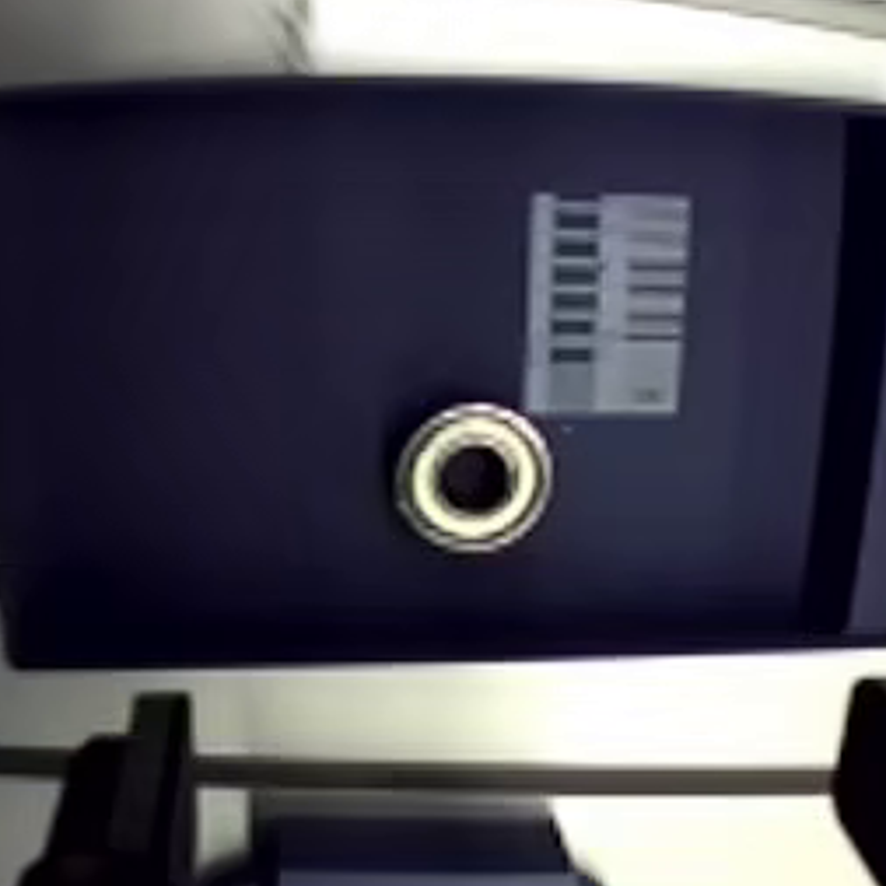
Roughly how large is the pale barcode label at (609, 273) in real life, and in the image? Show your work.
Physical size: about 5.0 cm
Edges: (606, 416), (611, 195)
Size in pixels = sqrt((611 - 606)^2 + (416 - 195)^2) = 221 px
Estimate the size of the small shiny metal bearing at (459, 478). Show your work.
Physical size: about 3.4 cm
Edges: (397, 478), (551, 478)
Size in pixels = 551 - 397 = 154 px
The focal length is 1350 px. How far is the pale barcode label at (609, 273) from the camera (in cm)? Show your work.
Distance from the camera = focal length * physical size / size in pixels = 1350 * 5.0 / 221 = 30.5 cm
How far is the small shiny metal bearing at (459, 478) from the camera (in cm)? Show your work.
Distance from the camera = focal length * physical size / size in pixels = 1350 * 3.4 / 154 = 29.8 cm
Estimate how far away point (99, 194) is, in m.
0.278
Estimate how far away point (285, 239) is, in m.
0.283
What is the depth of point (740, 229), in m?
0.282
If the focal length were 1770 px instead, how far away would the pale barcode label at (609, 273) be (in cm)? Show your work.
Distance from the camera = focal length * physical size / size in pixels = 1770 * 5.0 / 221 = 40.0 cm
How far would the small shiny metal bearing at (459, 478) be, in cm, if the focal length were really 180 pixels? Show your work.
Distance from the camera = focal length * physical size / size in pixels = 180 * 3.4 / 154 = 4.0 cm
